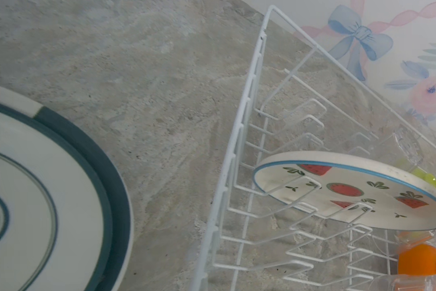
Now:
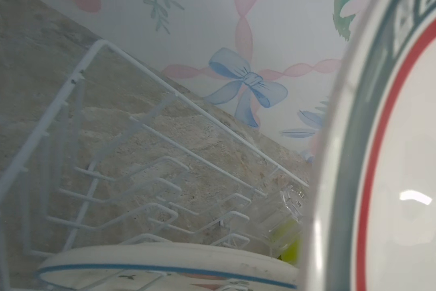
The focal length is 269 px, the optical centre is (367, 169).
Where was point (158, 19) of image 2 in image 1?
out of view
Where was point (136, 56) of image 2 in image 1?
[276, 22]
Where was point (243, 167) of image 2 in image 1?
[356, 116]
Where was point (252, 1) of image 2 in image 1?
out of view
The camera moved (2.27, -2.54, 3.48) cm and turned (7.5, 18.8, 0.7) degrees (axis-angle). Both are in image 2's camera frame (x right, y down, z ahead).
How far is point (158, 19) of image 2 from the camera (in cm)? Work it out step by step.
In image 1: out of view, so can't triangulate
Depth by eye: about 36.6 cm
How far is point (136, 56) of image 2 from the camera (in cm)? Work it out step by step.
In image 1: (276, 22)
Lens distortion: small, but non-square pixels can throw off triangulation
Depth by eye: about 38.4 cm
